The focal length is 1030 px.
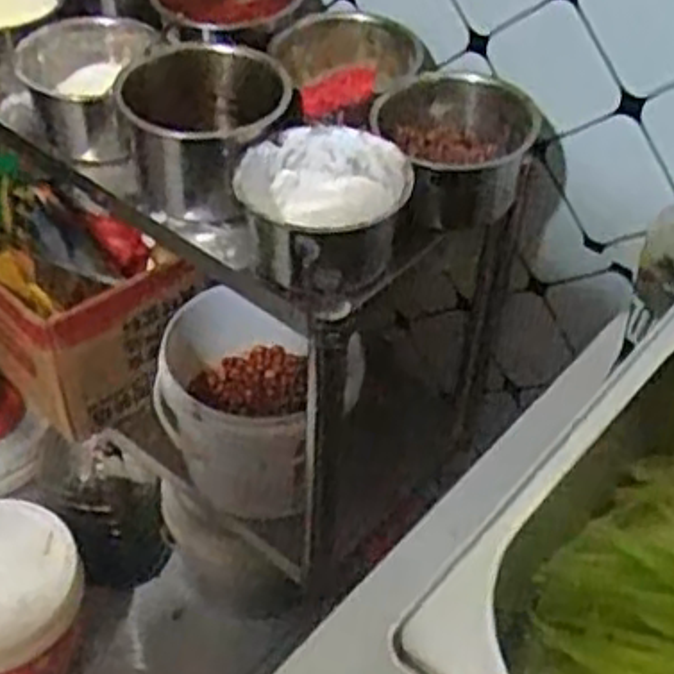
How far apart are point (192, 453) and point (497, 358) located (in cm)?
35.2

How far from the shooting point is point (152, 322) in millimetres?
1106

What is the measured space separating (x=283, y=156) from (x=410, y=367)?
0.435 meters

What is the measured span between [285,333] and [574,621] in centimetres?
72.6

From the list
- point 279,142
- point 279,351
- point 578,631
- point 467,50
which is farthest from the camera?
point 279,351

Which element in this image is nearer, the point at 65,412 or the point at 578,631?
the point at 578,631

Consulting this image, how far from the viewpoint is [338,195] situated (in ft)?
2.753

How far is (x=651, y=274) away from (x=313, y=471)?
1.660ft

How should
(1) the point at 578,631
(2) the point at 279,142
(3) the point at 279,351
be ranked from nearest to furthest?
(1) the point at 578,631 → (2) the point at 279,142 → (3) the point at 279,351

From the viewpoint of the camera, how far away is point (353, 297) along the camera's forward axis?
0.793m

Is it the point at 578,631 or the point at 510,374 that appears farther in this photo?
the point at 510,374

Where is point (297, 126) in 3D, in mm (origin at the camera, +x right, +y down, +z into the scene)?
(-32, -172, 836)

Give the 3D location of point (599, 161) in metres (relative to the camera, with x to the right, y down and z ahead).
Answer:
(0.224, -0.150, 0.886)

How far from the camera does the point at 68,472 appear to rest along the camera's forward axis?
1.353 m

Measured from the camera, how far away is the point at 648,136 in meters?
0.852

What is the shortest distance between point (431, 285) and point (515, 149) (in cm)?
23.4

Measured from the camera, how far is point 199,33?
91.5cm

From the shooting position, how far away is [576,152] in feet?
2.942

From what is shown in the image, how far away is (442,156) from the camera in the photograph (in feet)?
3.039

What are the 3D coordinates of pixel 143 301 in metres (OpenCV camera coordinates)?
(-0.209, -0.039, 1.107)

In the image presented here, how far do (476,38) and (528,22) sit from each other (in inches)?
2.40

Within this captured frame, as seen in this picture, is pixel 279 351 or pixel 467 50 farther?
pixel 279 351

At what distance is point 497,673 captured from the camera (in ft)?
1.201
